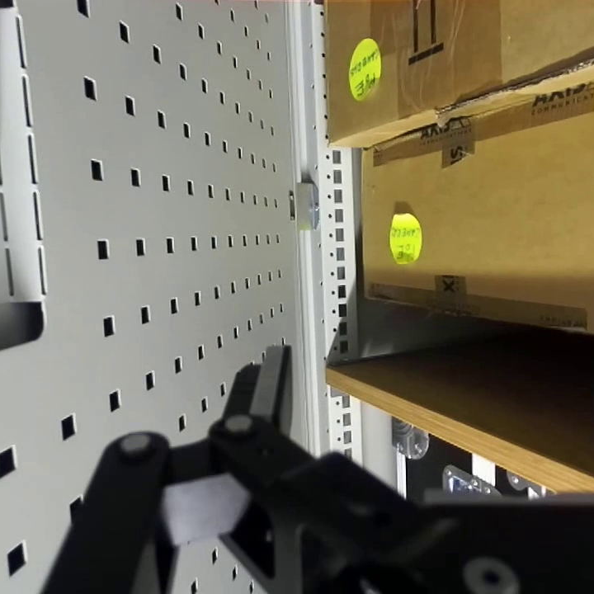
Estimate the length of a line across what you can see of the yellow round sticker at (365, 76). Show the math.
Actual size ≈ 6.1 cm
Edges: (365, 39), (365, 98)
Size in the image = 98 - 39 = 59 px
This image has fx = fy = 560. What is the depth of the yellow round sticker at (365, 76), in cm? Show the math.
Distance from the camera = focal length · actual size / size in the image = 560 · 6.1 / 59 = 57.9 cm
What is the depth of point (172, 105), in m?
0.355
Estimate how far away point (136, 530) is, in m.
0.086
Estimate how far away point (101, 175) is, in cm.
27.4
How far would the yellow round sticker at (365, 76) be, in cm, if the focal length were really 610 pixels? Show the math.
Distance from the camera = focal length · actual size / size in the image = 610 · 6.1 / 59 = 63.1 cm
